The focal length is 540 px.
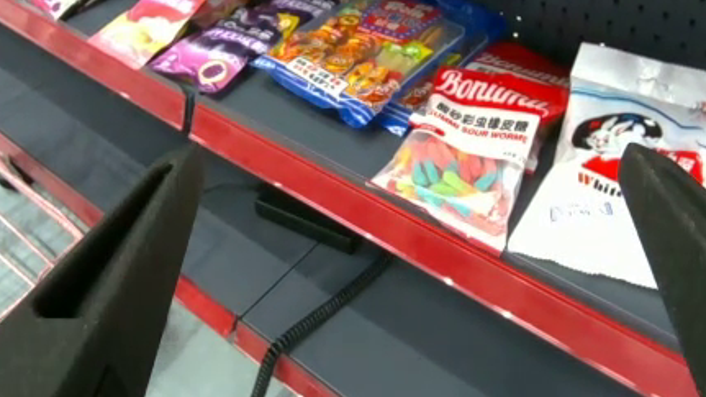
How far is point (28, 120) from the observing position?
122.0 cm

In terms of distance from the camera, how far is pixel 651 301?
0.385 m

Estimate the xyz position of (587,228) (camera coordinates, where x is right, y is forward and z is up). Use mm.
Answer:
(177, 401, -23)

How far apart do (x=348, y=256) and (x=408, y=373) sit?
0.219 metres

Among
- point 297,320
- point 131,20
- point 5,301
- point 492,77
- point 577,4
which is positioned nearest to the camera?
point 492,77

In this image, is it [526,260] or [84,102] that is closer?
[526,260]

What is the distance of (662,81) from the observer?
462 millimetres

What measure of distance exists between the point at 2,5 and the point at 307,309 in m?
0.629

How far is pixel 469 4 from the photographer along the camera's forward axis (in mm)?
603

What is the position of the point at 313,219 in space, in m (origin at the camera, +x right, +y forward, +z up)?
(-0.064, 0.941, -0.035)

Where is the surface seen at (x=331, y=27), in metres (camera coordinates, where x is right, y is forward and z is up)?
(-0.022, 0.596, 0.190)

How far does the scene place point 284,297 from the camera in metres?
0.885

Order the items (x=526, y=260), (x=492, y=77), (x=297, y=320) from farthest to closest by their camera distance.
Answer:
(x=297, y=320) → (x=492, y=77) → (x=526, y=260)

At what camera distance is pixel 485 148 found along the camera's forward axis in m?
0.452

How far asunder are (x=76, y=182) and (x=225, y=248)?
37.4 cm

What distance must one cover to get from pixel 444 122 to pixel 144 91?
360 mm

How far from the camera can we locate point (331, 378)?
0.797m

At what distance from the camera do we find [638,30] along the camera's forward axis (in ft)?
1.756

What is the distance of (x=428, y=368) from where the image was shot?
79.0 cm

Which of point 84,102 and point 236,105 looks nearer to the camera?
point 236,105

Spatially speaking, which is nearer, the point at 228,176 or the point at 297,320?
the point at 297,320

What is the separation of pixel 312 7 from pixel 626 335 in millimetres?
502

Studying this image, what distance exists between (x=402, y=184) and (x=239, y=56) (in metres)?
0.264
